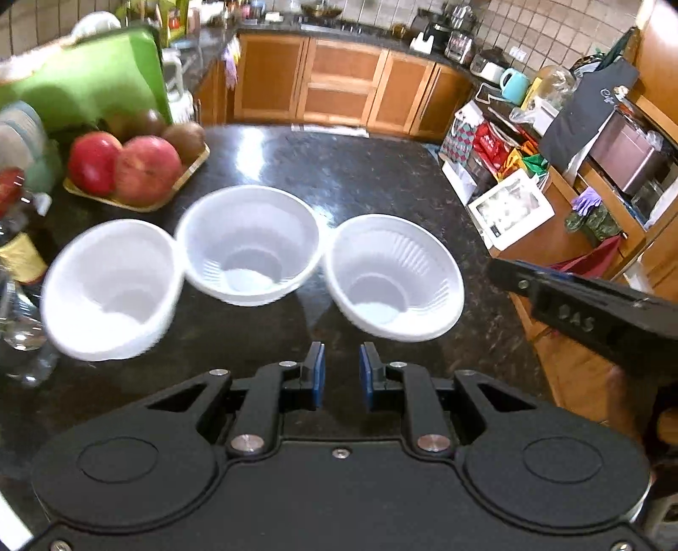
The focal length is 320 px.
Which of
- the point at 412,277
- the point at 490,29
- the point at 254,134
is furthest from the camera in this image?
the point at 490,29

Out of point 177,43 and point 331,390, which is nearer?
point 331,390

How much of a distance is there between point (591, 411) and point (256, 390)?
5.644 feet

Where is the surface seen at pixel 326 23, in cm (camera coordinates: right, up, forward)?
(-13.7, 208.0, 197.8)

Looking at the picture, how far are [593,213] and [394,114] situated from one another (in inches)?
79.01

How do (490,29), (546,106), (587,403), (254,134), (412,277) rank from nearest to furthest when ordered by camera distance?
(412,277) → (254,134) → (587,403) → (546,106) → (490,29)

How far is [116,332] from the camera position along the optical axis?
22.9 cm

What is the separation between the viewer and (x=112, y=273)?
0.236 meters

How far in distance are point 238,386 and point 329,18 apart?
9.329 feet

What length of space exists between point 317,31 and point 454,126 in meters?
1.359

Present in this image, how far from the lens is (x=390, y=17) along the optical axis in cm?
224.9

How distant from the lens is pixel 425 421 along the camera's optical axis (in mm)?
67

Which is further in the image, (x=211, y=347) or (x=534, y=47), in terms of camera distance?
(x=534, y=47)

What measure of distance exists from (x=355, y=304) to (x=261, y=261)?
10.3 cm

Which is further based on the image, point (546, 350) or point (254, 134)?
point (546, 350)

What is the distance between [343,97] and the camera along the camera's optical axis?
7.767 feet

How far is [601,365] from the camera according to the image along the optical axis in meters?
1.089

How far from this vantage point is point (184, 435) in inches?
2.23

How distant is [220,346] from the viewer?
0.253 meters

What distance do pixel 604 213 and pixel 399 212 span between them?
48.92 inches

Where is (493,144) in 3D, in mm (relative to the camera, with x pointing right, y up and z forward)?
(1015, 895, 1839)

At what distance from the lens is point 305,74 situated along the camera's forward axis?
2.132 m

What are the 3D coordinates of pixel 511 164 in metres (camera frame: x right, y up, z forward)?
(1.038, 0.694, 1.664)
